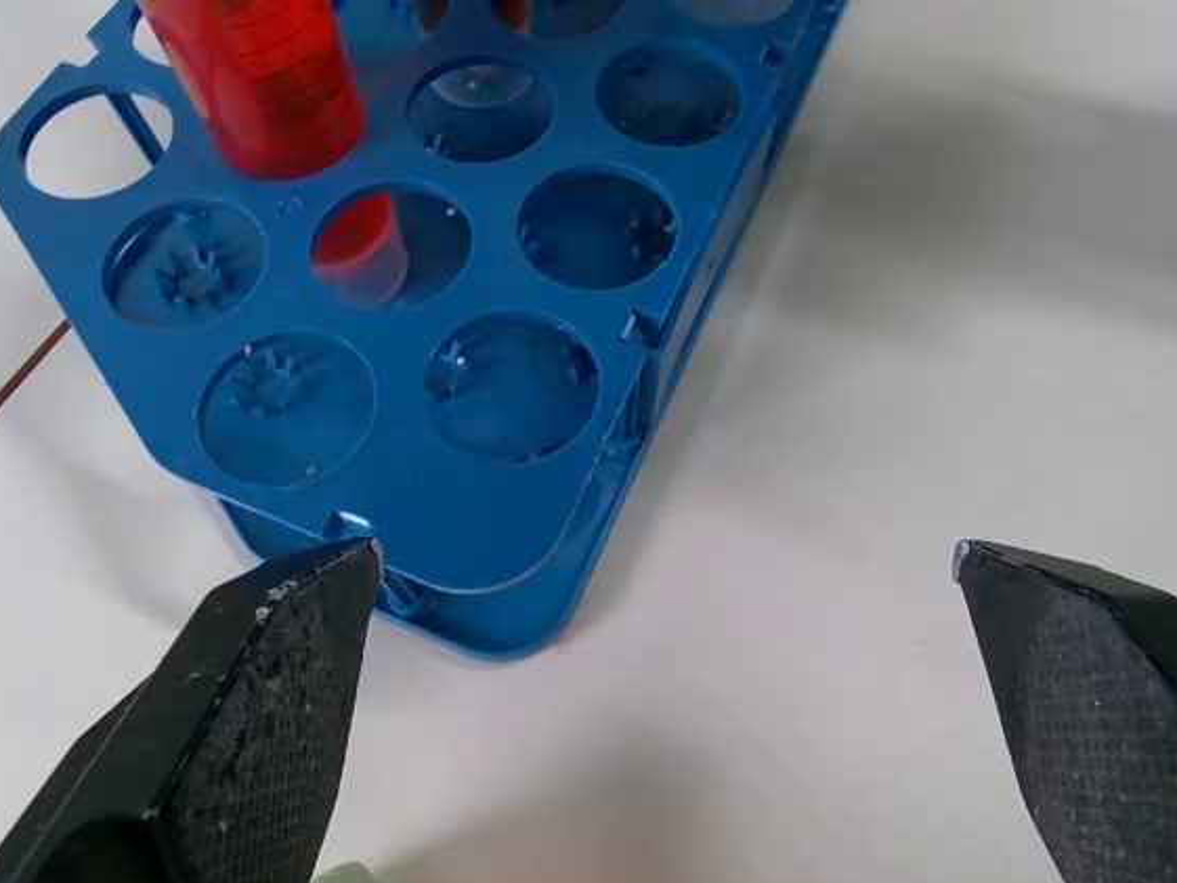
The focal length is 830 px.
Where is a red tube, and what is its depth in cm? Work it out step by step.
Pixel: (263, 63)
Edge pixels: (192, 97), (345, 51)
Size in pixels = sqrt((345 - 192)**2 + (97 - 51)**2) = 160 px
True size ~ 2.6 cm
Depth = focal length * true size / size in pixels = 830 * 2.6 / 160 = 13.5 cm
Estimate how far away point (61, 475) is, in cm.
18.6
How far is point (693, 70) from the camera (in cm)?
16.4
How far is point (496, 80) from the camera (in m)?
0.16
